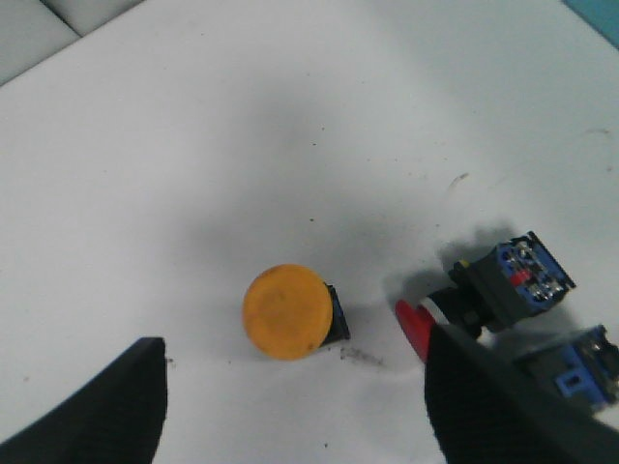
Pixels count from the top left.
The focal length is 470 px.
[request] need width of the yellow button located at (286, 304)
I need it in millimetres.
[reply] The breadth of the yellow button located at (286, 304) is about 36 millimetres.
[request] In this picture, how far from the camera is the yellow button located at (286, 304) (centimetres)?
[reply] The camera sees the yellow button located at (286, 304) at a depth of 18.7 centimetres.
